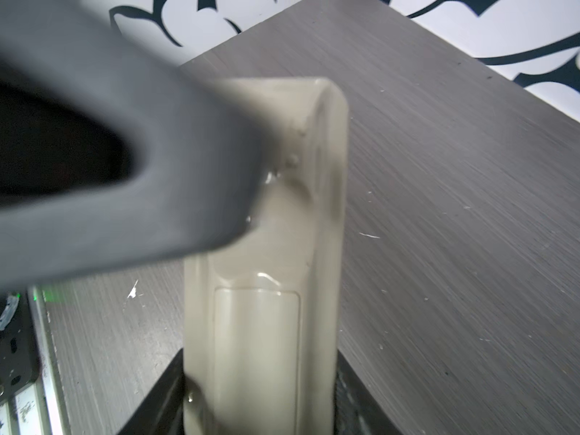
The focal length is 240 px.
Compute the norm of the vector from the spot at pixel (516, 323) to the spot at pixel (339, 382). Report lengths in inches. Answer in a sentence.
The straight-line distance between the spot at pixel (516, 323) and the spot at pixel (339, 382) is 11.7 in.
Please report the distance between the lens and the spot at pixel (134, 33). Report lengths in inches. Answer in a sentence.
The z-distance from the camera to the spot at pixel (134, 33) is 16.3 in.
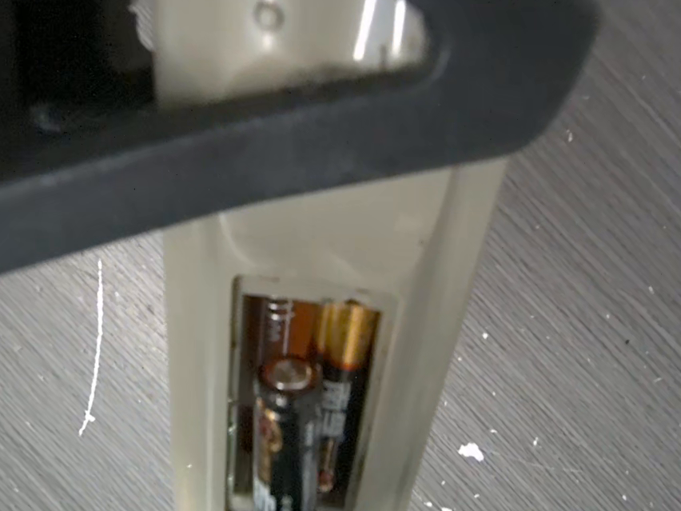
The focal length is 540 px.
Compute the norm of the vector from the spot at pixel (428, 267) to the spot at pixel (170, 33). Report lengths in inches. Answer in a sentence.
The straight-line distance between the spot at pixel (428, 267) and the spot at pixel (170, 33) is 1.8 in.
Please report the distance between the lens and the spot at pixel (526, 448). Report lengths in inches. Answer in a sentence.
The z-distance from the camera to the spot at pixel (526, 448) is 9.8 in.
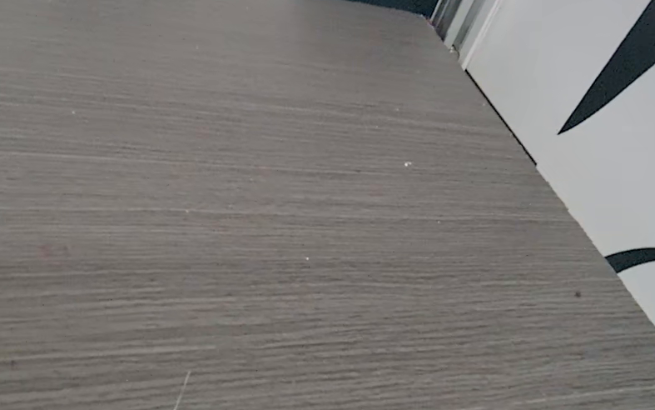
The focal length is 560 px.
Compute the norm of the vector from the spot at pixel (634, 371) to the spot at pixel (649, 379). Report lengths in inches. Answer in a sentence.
The straight-line distance between the spot at pixel (634, 371) and the spot at pixel (649, 379) is 0.3 in.
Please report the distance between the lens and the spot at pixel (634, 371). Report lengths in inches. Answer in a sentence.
The z-distance from the camera to the spot at pixel (634, 371) is 10.3 in.
